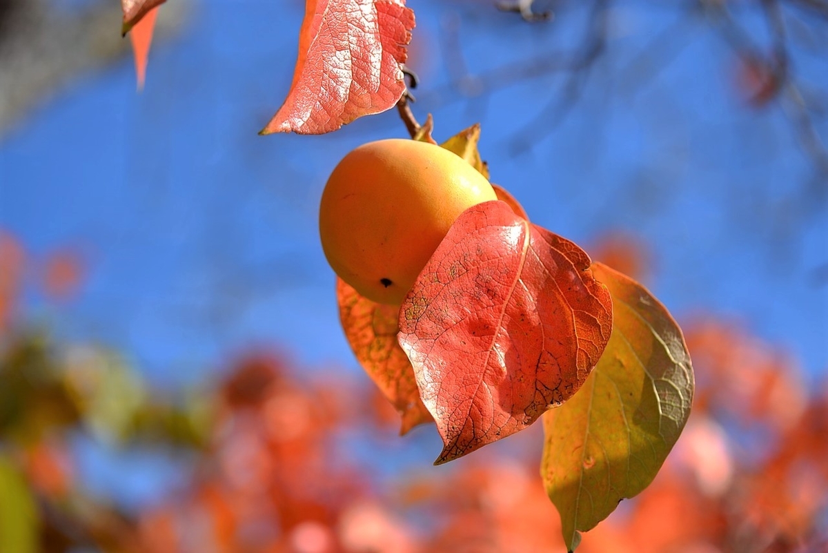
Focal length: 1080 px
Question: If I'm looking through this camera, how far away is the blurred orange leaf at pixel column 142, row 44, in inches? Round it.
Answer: From the lens, the blurred orange leaf at pixel column 142, row 44 is about 16 in away.

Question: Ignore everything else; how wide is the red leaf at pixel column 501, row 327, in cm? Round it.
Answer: A grasp on the red leaf at pixel column 501, row 327 requires a jaw opening of about 6 cm.

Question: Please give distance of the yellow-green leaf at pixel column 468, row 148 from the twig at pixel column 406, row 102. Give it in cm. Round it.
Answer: Measured point to point, the yellow-green leaf at pixel column 468, row 148 and the twig at pixel column 406, row 102 are 3 cm apart.

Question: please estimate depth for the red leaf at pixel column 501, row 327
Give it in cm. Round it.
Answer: Seen from the camera, the red leaf at pixel column 501, row 327 lies at a depth of 34 cm.

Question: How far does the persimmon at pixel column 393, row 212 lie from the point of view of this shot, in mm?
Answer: Looking through the camera, the persimmon at pixel column 393, row 212 is about 346 mm away.

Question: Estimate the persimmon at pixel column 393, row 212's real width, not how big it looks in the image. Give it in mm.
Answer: To grasp the persimmon at pixel column 393, row 212, the gripper must open about 53 mm.

